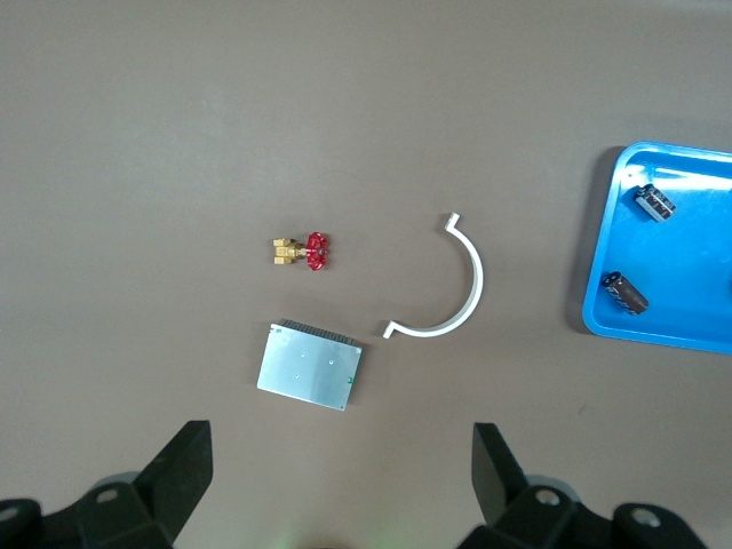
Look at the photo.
In the actual world, pixel 628,96 is how far from pixel 245,140? Roughly is fine.
=> 520 mm.
Estimate, in the real 3D scene, the distance from pixel 90,405 to pixel 366,257. Roughly is fine.
=> 486 mm.
What's the length of the vector from pixel 687,254 to pixel 102,407? Roughly is fine.
=> 895 mm.
How far is pixel 245,140 from where the picture was taken? Roughly is fine.
=> 608 mm.
please estimate depth for pixel 687,254
Roughly is fine.
=> 617 mm.
Looking at this photo, is pixel 628,96 or pixel 102,407 farther from where the picture was taken?
=> Pixel 102,407.
